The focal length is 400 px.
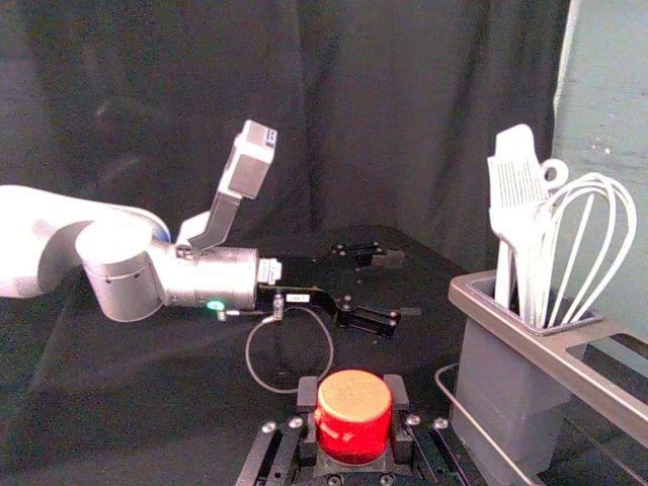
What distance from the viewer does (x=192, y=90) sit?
2.229 ft

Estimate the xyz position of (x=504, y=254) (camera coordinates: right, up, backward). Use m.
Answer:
(0.118, -0.007, -0.259)

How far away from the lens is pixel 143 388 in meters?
0.403

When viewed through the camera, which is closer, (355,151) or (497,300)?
(497,300)

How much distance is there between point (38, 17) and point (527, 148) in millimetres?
714

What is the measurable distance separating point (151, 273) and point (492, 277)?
277mm

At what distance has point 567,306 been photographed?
9.17 inches

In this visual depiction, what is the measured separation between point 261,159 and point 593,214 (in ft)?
2.451

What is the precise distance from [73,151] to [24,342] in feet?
1.133

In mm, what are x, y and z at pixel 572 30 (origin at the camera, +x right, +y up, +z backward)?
(466, 400, -739)

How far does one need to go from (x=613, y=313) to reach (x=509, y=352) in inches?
26.88

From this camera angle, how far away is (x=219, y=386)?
406 mm

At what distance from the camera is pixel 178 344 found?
0.469 meters

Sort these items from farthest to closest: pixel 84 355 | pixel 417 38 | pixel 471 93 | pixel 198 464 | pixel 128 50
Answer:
pixel 471 93, pixel 417 38, pixel 128 50, pixel 84 355, pixel 198 464

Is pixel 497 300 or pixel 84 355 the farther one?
pixel 84 355

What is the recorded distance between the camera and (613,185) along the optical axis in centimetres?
19.6

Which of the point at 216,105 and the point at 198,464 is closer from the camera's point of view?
the point at 198,464

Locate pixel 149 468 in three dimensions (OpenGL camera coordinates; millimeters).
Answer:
(-140, -181, -318)

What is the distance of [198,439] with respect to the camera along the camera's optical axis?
13.52 inches

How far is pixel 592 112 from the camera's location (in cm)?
73.3

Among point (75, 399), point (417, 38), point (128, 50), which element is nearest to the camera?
point (75, 399)

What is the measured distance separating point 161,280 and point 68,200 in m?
0.127

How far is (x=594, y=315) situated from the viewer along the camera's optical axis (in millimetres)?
227
